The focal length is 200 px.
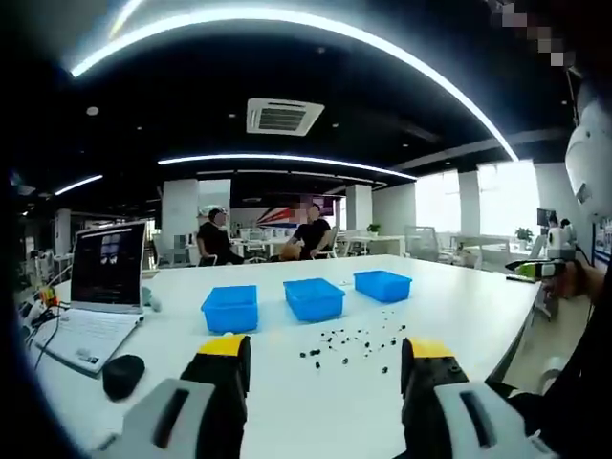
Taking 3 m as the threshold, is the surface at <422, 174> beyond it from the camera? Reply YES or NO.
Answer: YES
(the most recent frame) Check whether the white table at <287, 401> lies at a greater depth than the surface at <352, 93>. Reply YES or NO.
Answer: NO
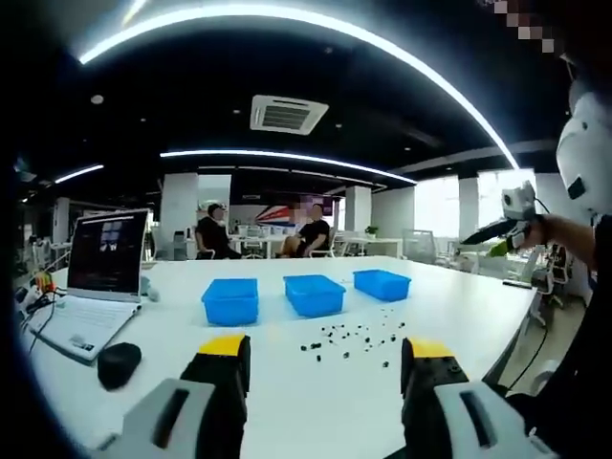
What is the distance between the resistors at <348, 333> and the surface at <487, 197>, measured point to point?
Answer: Roughly 5.05 m in a straight line.
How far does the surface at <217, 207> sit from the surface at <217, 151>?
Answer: The distance is about 1.51 m.
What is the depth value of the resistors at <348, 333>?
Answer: The resistors at <348, 333> sit about 0.35 m away.
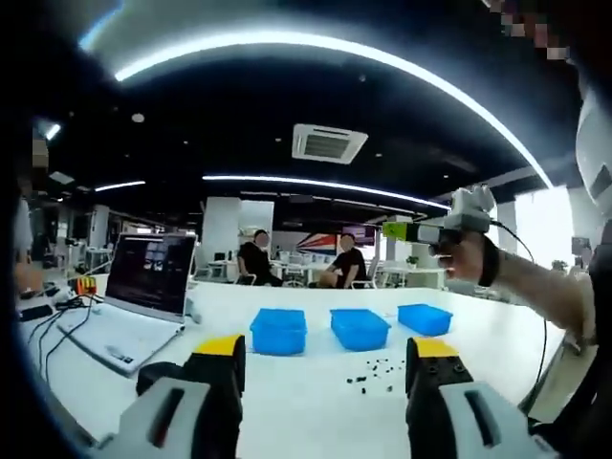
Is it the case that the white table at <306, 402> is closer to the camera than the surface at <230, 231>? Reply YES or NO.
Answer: YES
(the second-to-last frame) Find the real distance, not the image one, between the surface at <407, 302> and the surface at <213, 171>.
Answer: Best guess: 5.45 m.
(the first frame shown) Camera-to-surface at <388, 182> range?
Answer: Approximately 5.45 m.
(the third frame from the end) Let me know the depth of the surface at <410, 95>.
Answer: 1.75 m.
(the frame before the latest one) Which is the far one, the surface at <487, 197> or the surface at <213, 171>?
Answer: The surface at <213, 171> lies farther out.
